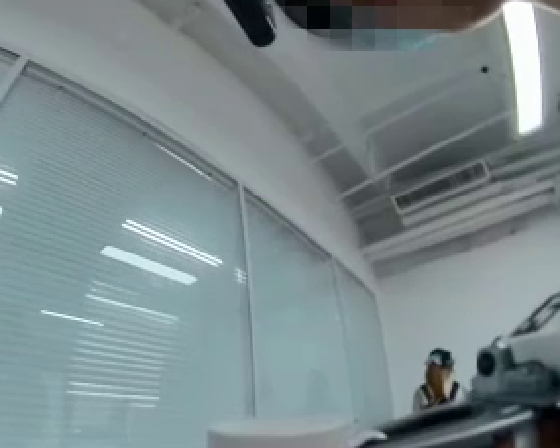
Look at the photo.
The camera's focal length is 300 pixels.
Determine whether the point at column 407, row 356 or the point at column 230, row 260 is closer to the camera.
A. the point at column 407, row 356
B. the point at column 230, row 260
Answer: B
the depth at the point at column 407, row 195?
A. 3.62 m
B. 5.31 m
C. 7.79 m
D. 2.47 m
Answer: A
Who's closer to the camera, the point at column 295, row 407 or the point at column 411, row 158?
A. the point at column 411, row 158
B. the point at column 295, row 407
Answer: B
